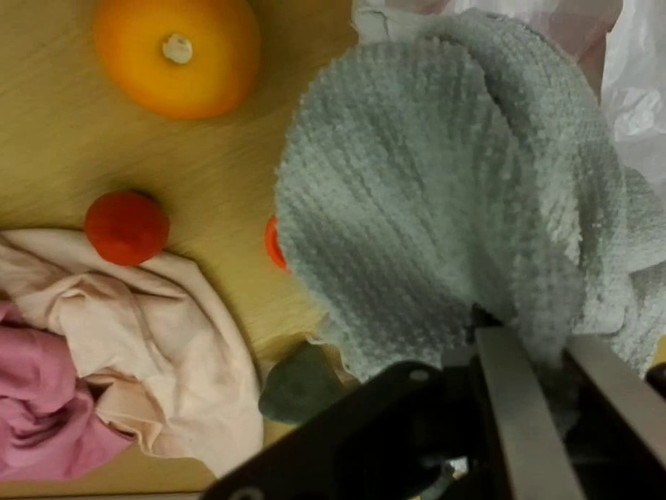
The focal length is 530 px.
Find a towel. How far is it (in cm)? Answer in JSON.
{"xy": [140, 317], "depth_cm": 34.4}
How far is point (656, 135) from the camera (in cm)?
29.3
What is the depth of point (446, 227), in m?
0.144
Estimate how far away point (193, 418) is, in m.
0.427
